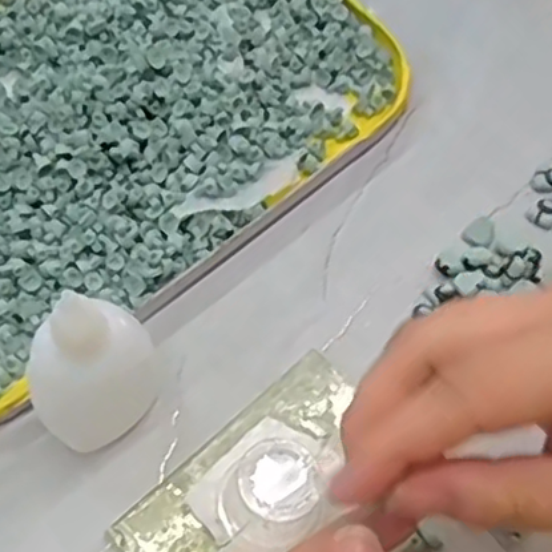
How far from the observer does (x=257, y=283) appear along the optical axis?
0.324 meters

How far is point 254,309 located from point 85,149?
0.097 m

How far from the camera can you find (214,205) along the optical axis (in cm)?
32.4

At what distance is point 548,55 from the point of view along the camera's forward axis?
15.76 inches

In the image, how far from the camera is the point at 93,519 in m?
0.270

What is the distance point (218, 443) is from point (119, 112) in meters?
0.147

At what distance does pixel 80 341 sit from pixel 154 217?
0.342 feet

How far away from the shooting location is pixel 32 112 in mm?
335

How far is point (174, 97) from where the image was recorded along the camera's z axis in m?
0.344

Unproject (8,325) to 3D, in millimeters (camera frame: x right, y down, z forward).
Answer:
(-104, 19, 296)

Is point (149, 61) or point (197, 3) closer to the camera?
point (149, 61)

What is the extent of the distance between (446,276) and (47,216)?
165 millimetres

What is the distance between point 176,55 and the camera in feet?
1.176

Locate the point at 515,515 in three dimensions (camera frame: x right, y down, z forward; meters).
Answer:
(0.059, 0.060, 0.191)

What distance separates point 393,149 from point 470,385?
0.636ft

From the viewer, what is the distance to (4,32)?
36.3 cm

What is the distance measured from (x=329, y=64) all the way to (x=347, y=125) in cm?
3.2

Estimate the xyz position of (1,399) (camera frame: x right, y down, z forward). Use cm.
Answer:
(-10.2, 4.6, 27.9)

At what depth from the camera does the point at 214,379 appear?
29.9cm
